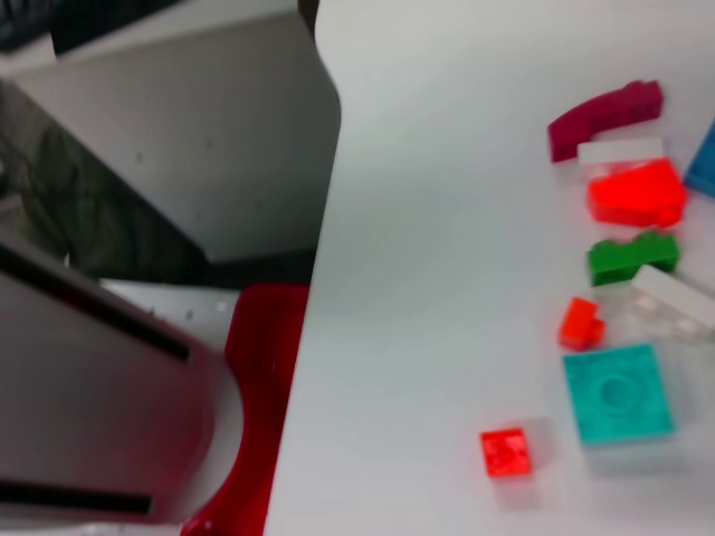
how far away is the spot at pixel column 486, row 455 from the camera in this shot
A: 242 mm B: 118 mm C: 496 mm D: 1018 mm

A

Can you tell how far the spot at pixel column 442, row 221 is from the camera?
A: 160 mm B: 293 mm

B

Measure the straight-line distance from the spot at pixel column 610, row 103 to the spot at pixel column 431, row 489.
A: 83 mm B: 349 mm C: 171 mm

C

